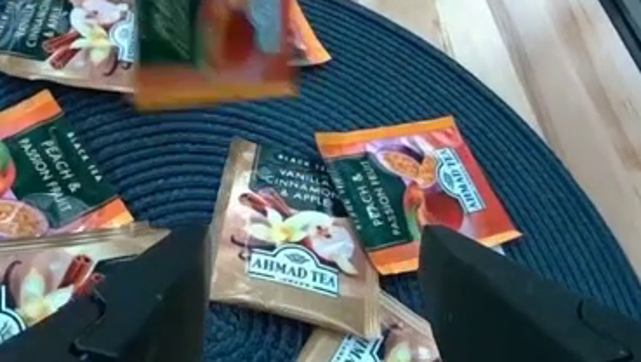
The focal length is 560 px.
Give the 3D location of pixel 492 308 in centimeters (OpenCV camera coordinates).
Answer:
(2.4, 1.8, 8.1)

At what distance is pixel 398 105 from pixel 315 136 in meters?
0.052

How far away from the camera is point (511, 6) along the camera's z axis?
0.355 metres

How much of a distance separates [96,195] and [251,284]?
65mm

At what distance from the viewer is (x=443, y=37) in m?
0.318

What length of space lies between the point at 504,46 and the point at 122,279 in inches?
11.87

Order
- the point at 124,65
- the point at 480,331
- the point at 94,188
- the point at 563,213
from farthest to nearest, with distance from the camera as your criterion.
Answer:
the point at 563,213 > the point at 124,65 > the point at 94,188 > the point at 480,331

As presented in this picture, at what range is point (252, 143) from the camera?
0.770ft

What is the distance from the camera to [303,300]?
7.80 inches

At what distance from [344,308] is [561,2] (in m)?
0.280

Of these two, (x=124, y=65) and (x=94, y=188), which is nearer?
(x=94, y=188)

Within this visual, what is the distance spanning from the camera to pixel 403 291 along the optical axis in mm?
221

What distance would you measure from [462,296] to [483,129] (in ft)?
0.686

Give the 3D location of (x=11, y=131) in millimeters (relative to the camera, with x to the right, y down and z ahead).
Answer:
(-117, -19, 203)

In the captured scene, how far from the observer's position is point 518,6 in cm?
35.8

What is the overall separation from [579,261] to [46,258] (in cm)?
21.9

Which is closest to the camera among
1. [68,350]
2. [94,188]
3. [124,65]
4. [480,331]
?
[68,350]

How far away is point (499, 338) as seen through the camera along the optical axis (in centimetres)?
8.0

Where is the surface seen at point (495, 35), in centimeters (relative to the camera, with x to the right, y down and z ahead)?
(10.2, -8.5, 33.4)

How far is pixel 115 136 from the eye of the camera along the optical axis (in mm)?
220

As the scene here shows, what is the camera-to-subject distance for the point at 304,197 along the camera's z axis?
226 mm

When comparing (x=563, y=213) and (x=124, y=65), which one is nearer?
(x=124, y=65)

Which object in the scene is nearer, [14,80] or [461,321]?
[461,321]
